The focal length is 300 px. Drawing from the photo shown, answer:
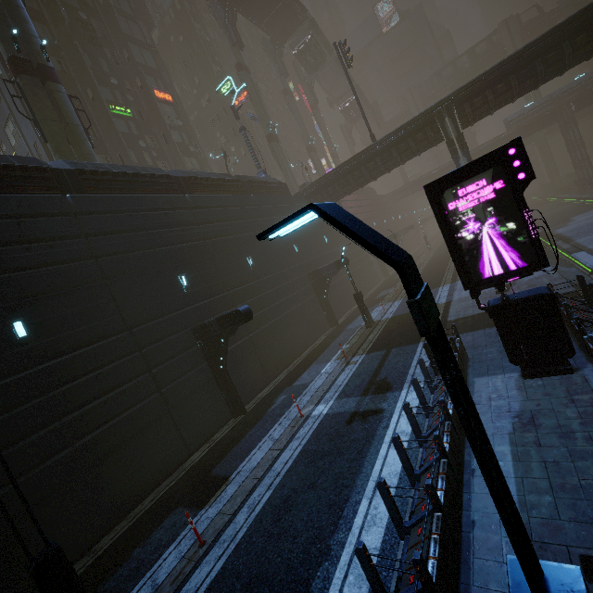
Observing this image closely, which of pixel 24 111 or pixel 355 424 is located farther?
pixel 24 111

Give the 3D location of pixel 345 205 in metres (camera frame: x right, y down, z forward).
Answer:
(5.96, -11.18, 36.31)

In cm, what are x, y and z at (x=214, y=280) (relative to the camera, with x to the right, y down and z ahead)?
(-464, -92, 1677)

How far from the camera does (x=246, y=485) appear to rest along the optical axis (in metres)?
9.01

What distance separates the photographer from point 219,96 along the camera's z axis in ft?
133

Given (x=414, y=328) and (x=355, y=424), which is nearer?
(x=355, y=424)

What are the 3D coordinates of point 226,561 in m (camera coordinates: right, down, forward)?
(-1.58, 5.98, 6.68)

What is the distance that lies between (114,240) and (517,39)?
71.5 m

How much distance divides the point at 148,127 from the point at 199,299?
83.8 ft

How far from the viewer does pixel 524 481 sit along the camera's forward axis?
18.2 feet

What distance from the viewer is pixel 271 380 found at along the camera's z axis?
17.9 meters

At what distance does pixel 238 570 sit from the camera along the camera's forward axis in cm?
634

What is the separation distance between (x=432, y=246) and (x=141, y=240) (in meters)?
50.4

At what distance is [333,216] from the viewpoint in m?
1.90

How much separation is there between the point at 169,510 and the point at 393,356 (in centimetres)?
1036

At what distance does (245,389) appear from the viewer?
16.1 meters

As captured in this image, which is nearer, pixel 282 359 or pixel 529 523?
pixel 529 523

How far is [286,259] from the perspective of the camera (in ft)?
75.8

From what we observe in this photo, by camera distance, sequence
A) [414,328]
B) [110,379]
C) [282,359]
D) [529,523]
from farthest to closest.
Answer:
[282,359] → [414,328] → [110,379] → [529,523]

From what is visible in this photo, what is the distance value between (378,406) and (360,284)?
78.5 feet

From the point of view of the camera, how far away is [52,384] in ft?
31.9

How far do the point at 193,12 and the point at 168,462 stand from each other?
55.0 meters

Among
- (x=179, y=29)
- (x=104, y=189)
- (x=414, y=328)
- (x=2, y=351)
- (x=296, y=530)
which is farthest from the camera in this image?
(x=179, y=29)
